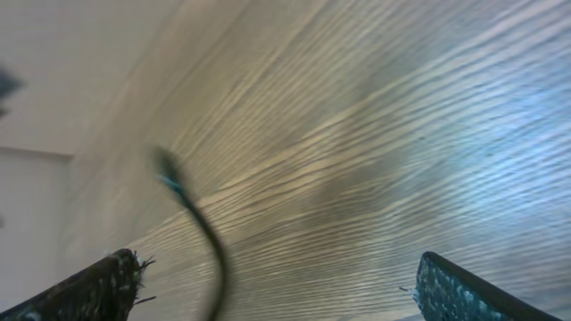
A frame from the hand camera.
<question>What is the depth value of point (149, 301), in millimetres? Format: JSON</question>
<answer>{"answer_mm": 460}</answer>
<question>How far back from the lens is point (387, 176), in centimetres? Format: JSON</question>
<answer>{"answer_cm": 23}</answer>
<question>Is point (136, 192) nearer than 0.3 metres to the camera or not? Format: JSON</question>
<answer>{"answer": false}</answer>
